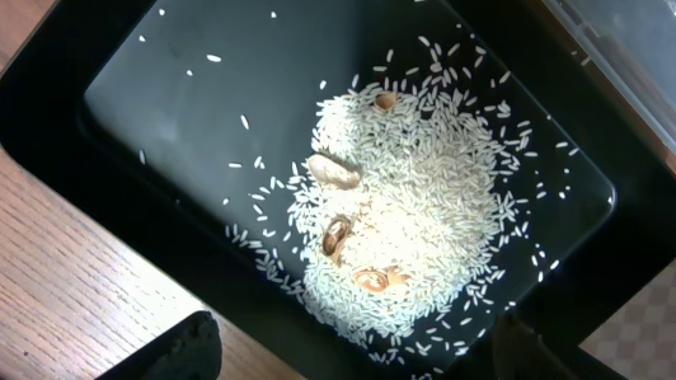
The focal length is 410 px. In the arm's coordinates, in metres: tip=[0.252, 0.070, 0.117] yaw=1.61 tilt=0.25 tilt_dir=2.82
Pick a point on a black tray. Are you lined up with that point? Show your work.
Black tray: at (75, 151)
Going straight down, the gripper lands at: (331, 199)
Offset right in the image ≈ -0.121 m
Offset up in the image ≈ 0.026 m
Image right, in the arm's axes = (cos(yaw), sin(yaw)) = (cos(1.61), sin(1.61)) = (-0.039, 0.999)
Image up, in the arm's axes = (-sin(yaw), cos(yaw)) = (-0.999, -0.039)
Move = offset right · image right + offset up · image up = -0.121 · (-0.039, 0.999) + 0.026 · (-0.999, -0.039) = (-0.021, -0.122) m
Goal = tip + move = (0.252, 0.070) + (-0.021, -0.122) = (0.231, -0.052) m
Distance to move = √((-0.021)² + (-0.122)²) = 0.124 m
Lined up (within 0.02 m)? 0.124 ≥ 0.02, so no
